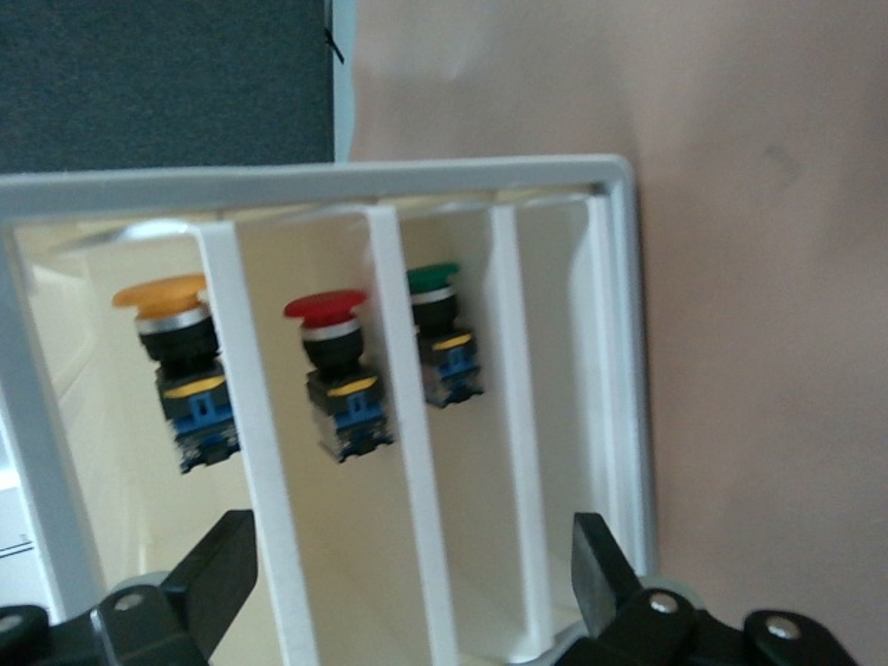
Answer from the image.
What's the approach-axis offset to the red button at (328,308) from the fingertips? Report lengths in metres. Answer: 0.084 m more.
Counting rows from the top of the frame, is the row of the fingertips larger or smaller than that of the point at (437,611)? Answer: The row number is smaller for the fingertips.
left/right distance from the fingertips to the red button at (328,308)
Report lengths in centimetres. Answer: 4.4 cm left to line up with the red button at (328,308).
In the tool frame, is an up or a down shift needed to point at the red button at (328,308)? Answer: For pointing at the red button at (328,308), the required vertical shift in the gripper's frame is up.
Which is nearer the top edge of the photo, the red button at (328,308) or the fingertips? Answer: The red button at (328,308) is nearer the top of the photo than the fingertips.
